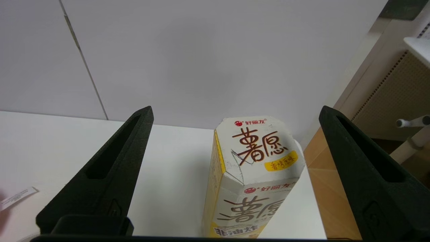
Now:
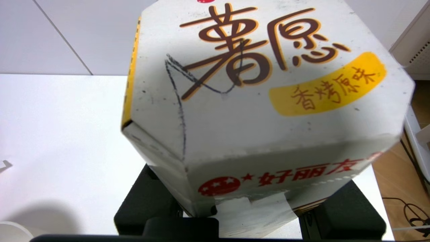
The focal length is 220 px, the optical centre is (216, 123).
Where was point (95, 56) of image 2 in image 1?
[113, 109]
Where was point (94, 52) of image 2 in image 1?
[114, 106]
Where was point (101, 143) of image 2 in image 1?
hidden
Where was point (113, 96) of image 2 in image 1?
hidden
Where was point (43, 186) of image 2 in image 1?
hidden
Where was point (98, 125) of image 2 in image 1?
hidden
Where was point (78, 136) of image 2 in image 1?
hidden
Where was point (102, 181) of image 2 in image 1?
hidden
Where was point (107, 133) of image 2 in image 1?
hidden
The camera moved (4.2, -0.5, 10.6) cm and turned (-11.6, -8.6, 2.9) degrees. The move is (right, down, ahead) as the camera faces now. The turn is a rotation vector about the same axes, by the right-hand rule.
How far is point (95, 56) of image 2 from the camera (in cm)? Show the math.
Match in image 1: (113, 109)
Lens distortion: small
With the camera's turn undone = (113, 109) rotated by (11.6, 8.6, -2.9) degrees = (147, 70)
Parallax in x = 147 - 95 = 52 px
Pixels from centre = 147 - 216 = -69 px
Depth = (focal length * move right - pixels from centre * move ahead) / parallax = (220 * 4.2 - (-69) * 10.6) / 52 = (924 - (-731.4)) / 52 = 1655.4 / 52 = 31.8 cm
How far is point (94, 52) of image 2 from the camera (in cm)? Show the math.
Match in image 1: (114, 106)
Lens distortion: small
With the camera's turn undone = (114, 106) rotated by (11.6, 8.6, -2.9) degrees = (147, 66)
Parallax in x = 147 - 94 = 53 px
Pixels from centre = 147 - 216 = -69 px
Depth = (focal length * move right - pixels from centre * move ahead) / parallax = (220 * 4.2 - (-69) * 10.6) / 53 = (924 - (-731.4)) / 53 = 1655.4 / 53 = 31.2 cm
